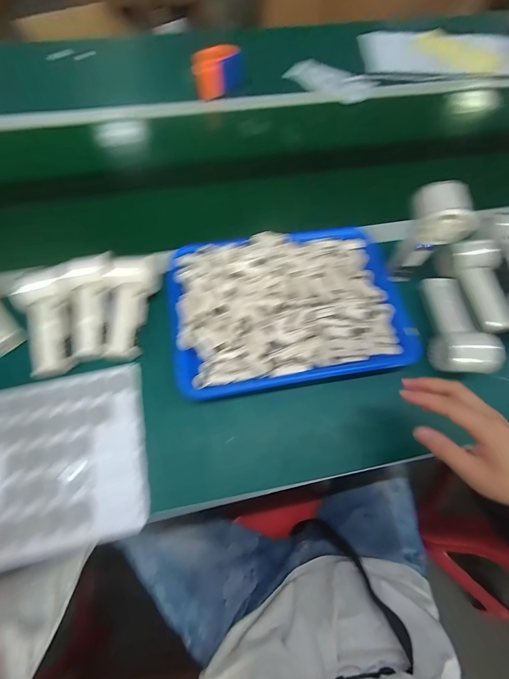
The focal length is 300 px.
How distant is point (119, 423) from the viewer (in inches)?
15.43

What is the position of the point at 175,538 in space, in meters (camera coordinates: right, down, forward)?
(-0.129, 0.325, 0.494)

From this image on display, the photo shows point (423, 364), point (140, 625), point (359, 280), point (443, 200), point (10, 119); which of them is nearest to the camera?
point (443, 200)

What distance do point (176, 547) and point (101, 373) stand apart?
0.991 feet

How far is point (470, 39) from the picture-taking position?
900 mm

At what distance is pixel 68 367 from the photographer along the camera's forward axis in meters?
0.403

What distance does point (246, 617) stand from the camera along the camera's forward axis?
442mm

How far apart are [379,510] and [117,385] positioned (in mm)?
481

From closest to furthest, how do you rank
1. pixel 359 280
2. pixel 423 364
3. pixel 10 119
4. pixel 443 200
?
pixel 443 200
pixel 423 364
pixel 359 280
pixel 10 119

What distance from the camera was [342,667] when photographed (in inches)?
14.32

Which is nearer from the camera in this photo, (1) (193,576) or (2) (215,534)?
(1) (193,576)

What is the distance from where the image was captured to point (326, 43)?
0.795 metres

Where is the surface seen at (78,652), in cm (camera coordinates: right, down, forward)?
(-43.0, 76.6, 73.9)

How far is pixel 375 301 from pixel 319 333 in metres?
0.101

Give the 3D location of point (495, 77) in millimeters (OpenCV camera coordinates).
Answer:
(718, -782, 900)

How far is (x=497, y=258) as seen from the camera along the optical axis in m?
0.477

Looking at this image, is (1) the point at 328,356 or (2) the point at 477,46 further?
(2) the point at 477,46

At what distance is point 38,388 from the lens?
1.356 ft

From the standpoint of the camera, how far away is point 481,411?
0.983ft

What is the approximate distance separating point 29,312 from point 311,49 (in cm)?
96.5

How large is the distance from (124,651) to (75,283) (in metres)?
0.957

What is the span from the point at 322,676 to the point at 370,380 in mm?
363
